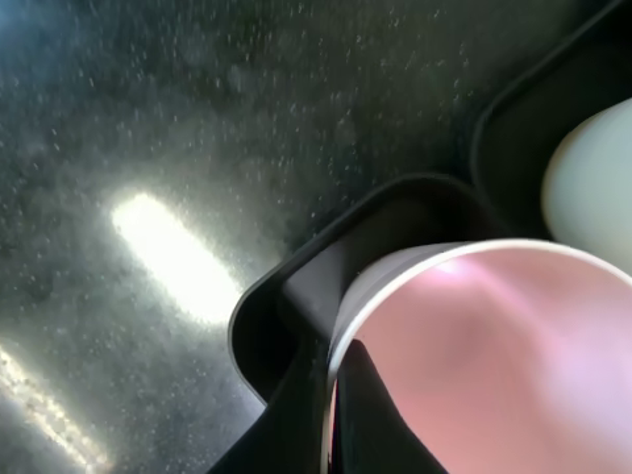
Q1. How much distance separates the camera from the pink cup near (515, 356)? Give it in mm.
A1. Roughly 132mm

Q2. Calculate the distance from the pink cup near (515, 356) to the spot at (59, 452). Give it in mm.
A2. Roughly 190mm

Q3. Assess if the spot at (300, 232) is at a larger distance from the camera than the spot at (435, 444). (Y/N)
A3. Y

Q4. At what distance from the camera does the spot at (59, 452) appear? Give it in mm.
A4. Roughly 183mm

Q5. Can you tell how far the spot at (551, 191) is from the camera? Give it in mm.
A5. Roughly 148mm

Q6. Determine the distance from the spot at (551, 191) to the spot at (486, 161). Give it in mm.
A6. Roughly 24mm

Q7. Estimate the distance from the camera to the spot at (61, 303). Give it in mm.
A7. Roughly 174mm

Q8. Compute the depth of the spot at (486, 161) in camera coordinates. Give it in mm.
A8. Roughly 158mm

